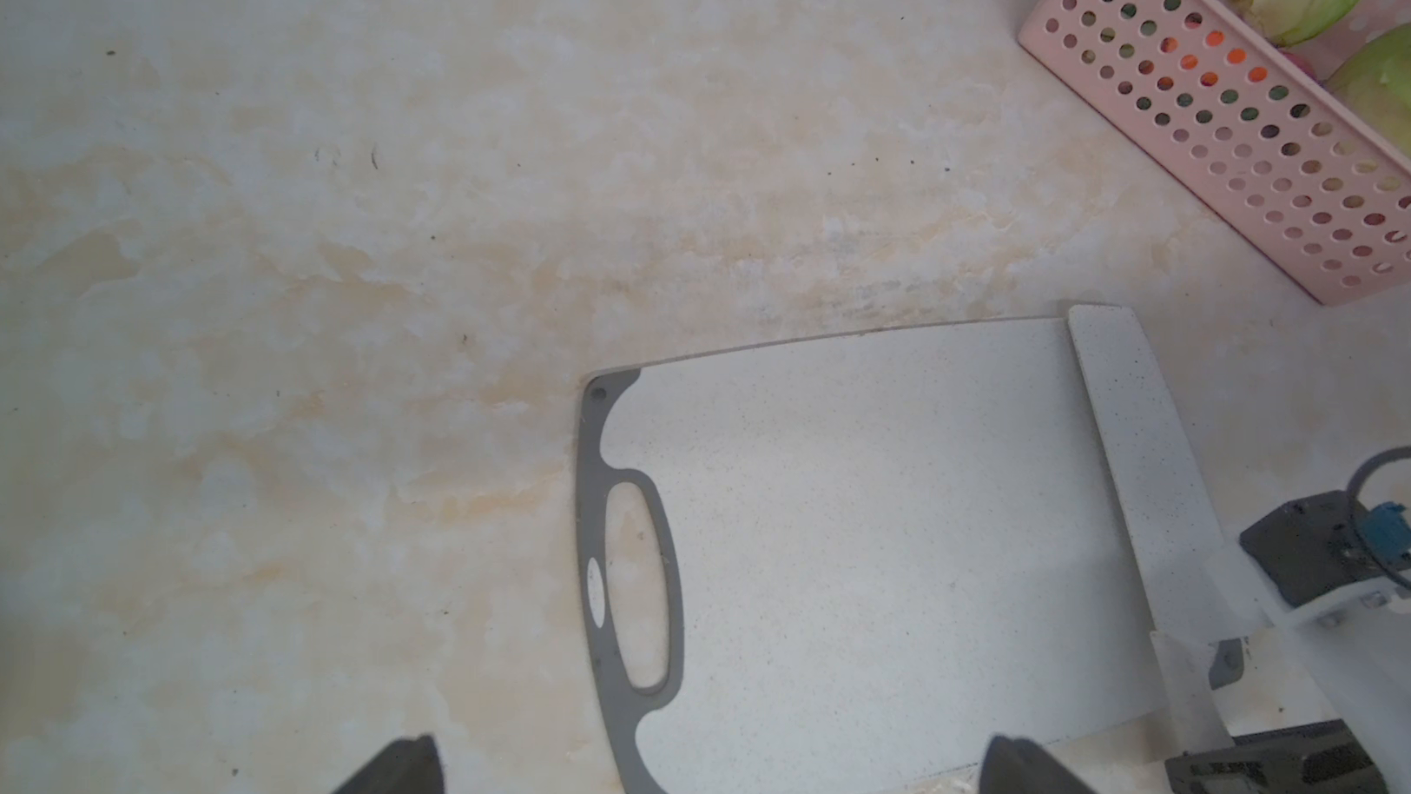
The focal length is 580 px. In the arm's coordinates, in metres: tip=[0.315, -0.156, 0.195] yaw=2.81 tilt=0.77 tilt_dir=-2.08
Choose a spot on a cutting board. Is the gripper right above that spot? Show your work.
Cutting board: at (908, 605)
Where the gripper would land: (621, 645)
Offset right in the image ~ 0.138 m
Offset up in the image ~ 0.016 m
Image right, in the arm's axes = (cos(yaw), sin(yaw)) = (cos(2.81), sin(2.81)) = (-0.946, 0.326)
Image up, in the arm's axes = (-sin(yaw), cos(yaw)) = (-0.326, -0.946)
Move = offset right * image right + offset up * image up = 0.138 * (-0.946, 0.326) + 0.016 * (-0.326, -0.946) = (-0.136, 0.030) m
Goal = tip + move = (0.315, -0.156) + (-0.136, 0.030) = (0.179, -0.126) m
Length of the move = sqrt((-0.136)**2 + 0.030**2) = 0.139 m
Lined up (within 0.02 m)? 0.139 >= 0.02, so no
